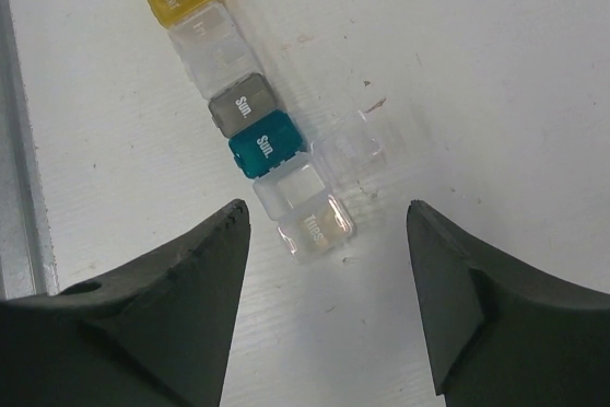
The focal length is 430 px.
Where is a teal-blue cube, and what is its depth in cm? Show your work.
Location: (271, 140)
Opposite edges: (236, 162), (295, 127)
Size in pixels = √((295 − 236)² + (162 − 127)²) = 69 px
Real size ≈ 4.1 cm
Depth = focal length × real size ÷ size in pixels = 430 × 4.1 ÷ 69 = 25.6 cm
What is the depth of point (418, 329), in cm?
24.5
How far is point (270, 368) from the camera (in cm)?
25.0
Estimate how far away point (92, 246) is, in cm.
27.6
